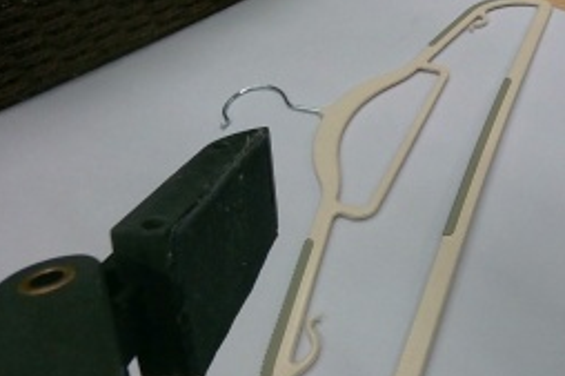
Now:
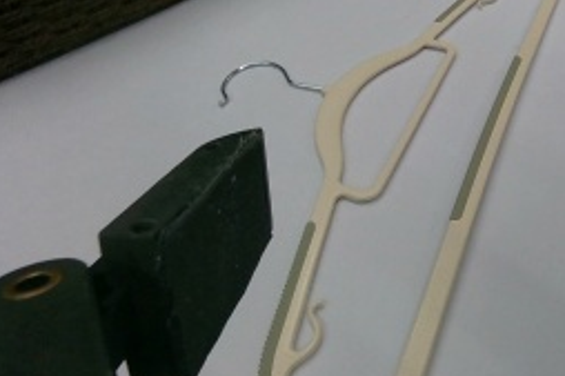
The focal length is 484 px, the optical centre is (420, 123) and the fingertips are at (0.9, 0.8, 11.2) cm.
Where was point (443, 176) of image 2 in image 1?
[436, 194]
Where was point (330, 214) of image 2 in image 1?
[327, 232]
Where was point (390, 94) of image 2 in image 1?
[385, 115]
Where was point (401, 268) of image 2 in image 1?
[396, 282]
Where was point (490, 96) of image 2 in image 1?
[481, 116]
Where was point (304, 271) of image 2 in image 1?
[302, 287]
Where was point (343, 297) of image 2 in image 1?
[341, 311]
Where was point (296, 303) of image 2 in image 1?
[295, 318]
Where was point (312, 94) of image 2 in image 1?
[310, 116]
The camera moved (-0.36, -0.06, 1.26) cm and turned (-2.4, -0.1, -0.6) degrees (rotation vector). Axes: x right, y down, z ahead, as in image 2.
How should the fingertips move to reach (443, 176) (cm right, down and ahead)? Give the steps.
In image 1: (436, 194)
Lens distortion: small
Without the rotation = (436, 194) rotated by (2.4, 0.1, 0.6) degrees = (436, 174)
Disparity in x = 436 − 443 = -7 px, too small to triangulate
Depth by eye ≈ 28.2 cm
Right of the camera = (x − centre x) × depth ÷ focal length = (443 − 420) × 28.2 ÷ 484 = 1.3 cm
Down from the camera = (y − centre y) × depth ÷ focal length = (176 − 123) × 28.2 ÷ 484 = 3.1 cm
From the fingertips = (right, down, depth) − fingertips = (1.3, 3.1, 28.2) − (0.9, 0.8, 11.2) = (0.4, 2.3, 17.0) cm
Between the fingers? no
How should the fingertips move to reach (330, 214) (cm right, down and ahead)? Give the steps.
In image 1: (327, 232)
Lens distortion: small
Without the rotation = (327, 232) rotated by (2.4, 0.1, 0.6) degrees = (328, 210)
Disparity in y = 210 − 214 = -4 px, too small to triangulate
Depth by eye ≈ 26.5 cm
Right of the camera = (x − centre x) × depth ÷ focal length = (330 − 420) × 26.5 ÷ 484 = -4.9 cm
Down from the camera = (y − centre y) × depth ÷ focal length = (214 − 123) × 26.5 ÷ 484 = 5.0 cm
From the fingertips = (right, down, depth) − fingertips = (-4.9, 5.0, 26.5) − (0.9, 0.8, 11.2) = (-5.8, 4.2, 15.3) cm
Between the fingers? no
